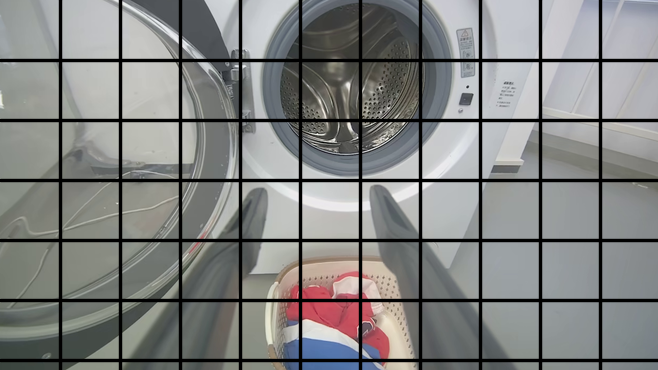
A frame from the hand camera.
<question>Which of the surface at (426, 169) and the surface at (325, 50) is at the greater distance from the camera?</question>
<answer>Depth comparison of the surface at (426, 169) and the surface at (325, 50): the farther is the surface at (325, 50).</answer>
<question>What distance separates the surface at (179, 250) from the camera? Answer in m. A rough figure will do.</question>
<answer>From the lens, the surface at (179, 250) is about 0.32m away.</answer>
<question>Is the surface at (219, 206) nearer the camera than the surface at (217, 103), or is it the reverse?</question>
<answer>Weighing the surface at (219, 206) against the surface at (217, 103) for camera distance, the nearer is the surface at (217, 103).</answer>
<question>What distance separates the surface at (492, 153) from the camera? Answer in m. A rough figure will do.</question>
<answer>In this image, the depth of the surface at (492, 153) is roughly 0.52m.</answer>
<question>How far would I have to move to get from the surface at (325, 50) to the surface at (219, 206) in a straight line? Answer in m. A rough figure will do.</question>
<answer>Straight-line distance, the surface at (325, 50) to the surface at (219, 206): 0.61m.</answer>
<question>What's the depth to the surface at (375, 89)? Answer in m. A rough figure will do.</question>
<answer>In this image, the depth of the surface at (375, 89) is roughly 0.80m.</answer>
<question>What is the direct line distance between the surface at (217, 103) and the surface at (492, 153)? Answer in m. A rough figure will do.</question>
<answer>From the surface at (217, 103) to the surface at (492, 153) it is 0.52m.</answer>
